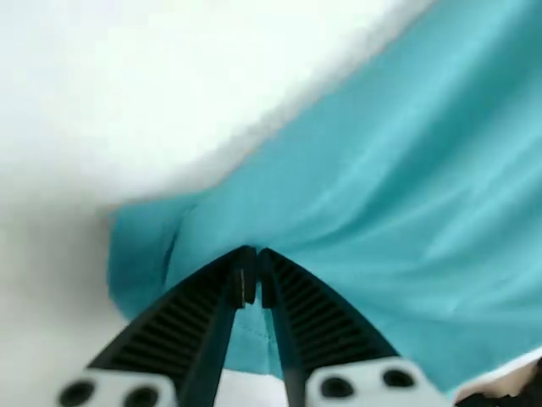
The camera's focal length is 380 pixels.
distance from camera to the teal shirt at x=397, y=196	13.0 cm
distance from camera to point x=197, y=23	9.4 cm
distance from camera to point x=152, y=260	12.6 cm
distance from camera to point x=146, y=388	7.3 cm
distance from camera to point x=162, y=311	9.7 cm
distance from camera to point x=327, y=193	12.3 cm
